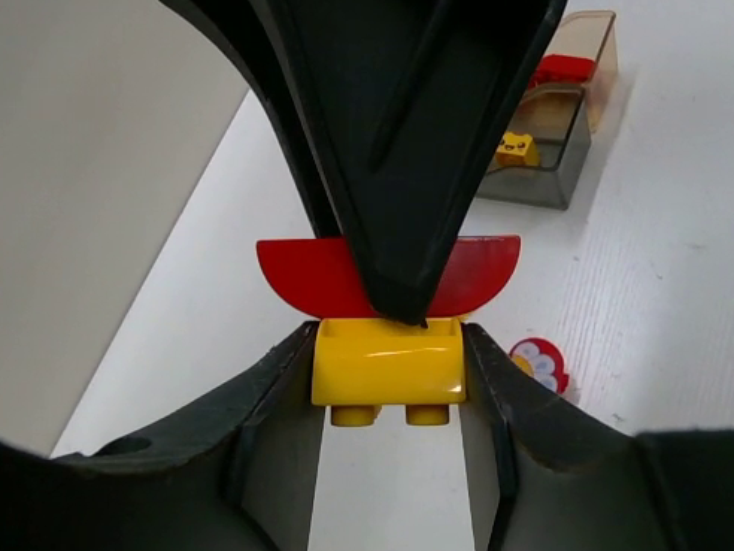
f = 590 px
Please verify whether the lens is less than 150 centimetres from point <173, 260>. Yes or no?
Yes
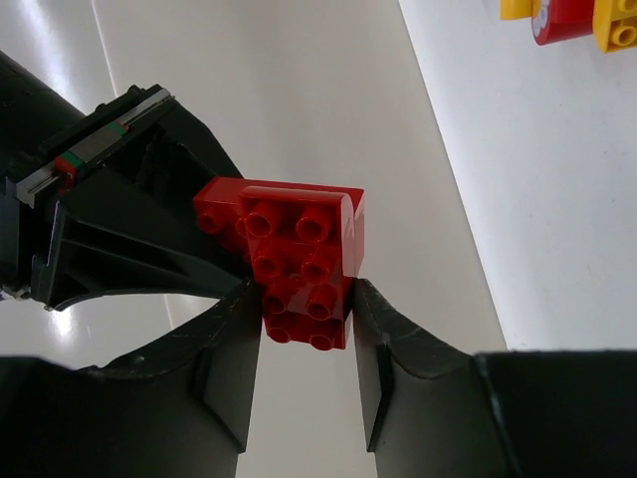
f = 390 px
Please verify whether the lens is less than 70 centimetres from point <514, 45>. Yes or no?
Yes
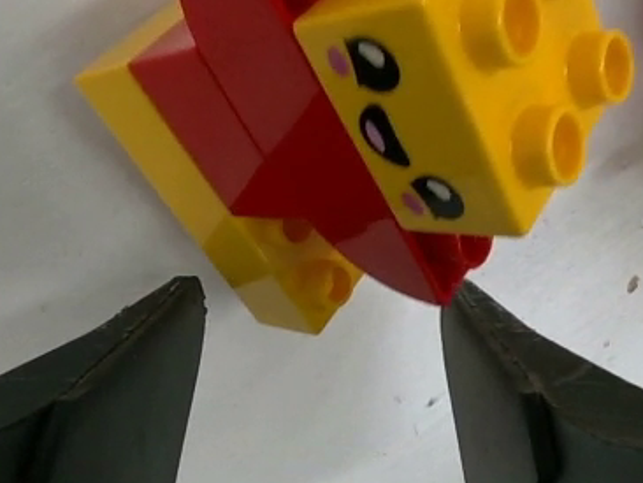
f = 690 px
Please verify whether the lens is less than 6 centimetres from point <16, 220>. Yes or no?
No
